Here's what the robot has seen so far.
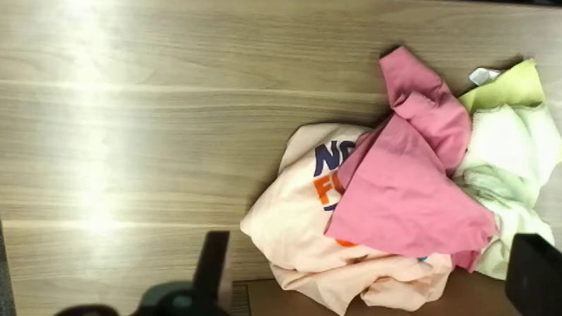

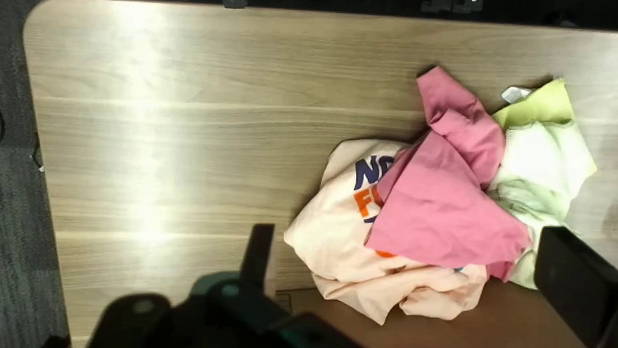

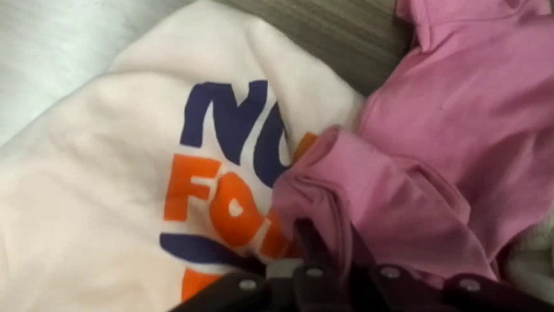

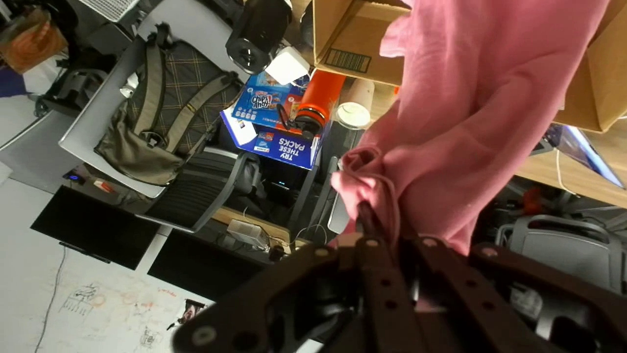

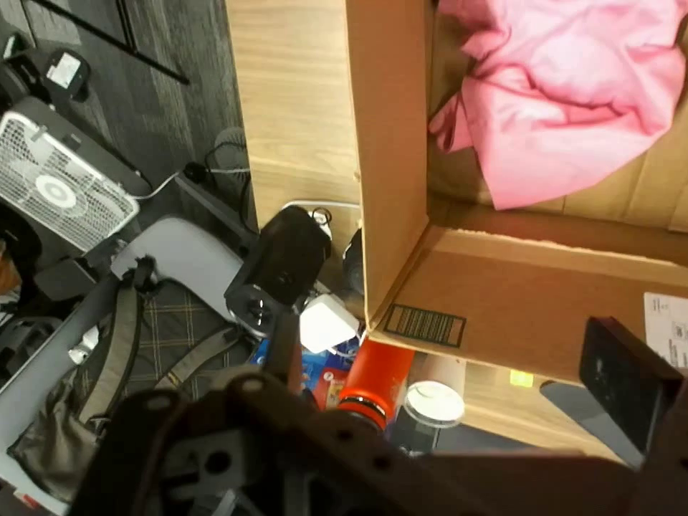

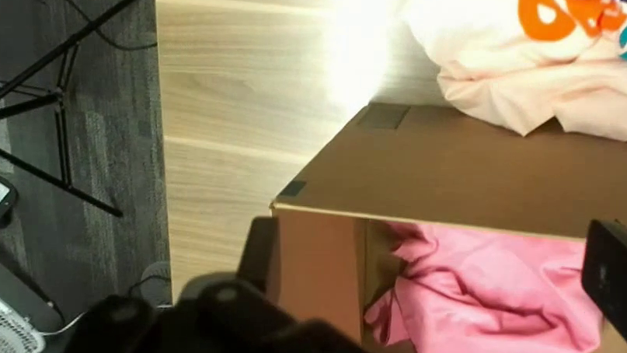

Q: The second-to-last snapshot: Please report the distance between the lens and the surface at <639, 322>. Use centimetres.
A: Depth: 50.5 cm.
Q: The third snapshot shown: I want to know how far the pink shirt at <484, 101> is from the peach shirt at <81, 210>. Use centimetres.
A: My estimate is 17.2 cm.
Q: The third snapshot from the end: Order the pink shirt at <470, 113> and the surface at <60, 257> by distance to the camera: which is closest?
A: I'd say the pink shirt at <470, 113>.
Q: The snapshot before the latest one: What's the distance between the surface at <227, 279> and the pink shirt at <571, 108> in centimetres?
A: The distance is about 100.2 cm.
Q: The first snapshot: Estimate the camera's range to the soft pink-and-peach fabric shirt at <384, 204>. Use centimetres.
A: Maybe 58.3 cm.
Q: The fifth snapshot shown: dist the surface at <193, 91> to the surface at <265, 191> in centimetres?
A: Roughly 104.7 cm in a straight line.
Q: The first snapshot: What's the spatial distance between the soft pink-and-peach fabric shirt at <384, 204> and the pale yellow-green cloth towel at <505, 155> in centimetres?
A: Approximately 15.3 cm.
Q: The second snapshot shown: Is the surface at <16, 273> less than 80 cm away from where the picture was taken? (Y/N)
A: N
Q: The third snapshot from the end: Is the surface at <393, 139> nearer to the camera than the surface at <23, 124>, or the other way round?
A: The surface at <393, 139> is the nearer one.
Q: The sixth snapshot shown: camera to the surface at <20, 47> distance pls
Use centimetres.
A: Depth: 166.9 cm.
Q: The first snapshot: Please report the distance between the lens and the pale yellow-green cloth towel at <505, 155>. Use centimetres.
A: 60.3 cm, roughly.
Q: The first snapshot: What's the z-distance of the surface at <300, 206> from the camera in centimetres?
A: The depth is 59.2 cm.
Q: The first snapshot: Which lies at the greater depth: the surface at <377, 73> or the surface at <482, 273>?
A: The surface at <482, 273> is the more distant one.
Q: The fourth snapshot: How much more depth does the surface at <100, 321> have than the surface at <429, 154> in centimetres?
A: Estimated 256.5 cm.
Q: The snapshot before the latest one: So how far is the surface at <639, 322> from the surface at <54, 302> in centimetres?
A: Just about 230.1 cm.
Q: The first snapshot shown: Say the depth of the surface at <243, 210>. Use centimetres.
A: Depth: 64.3 cm.
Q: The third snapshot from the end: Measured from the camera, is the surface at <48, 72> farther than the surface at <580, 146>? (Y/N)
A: Y
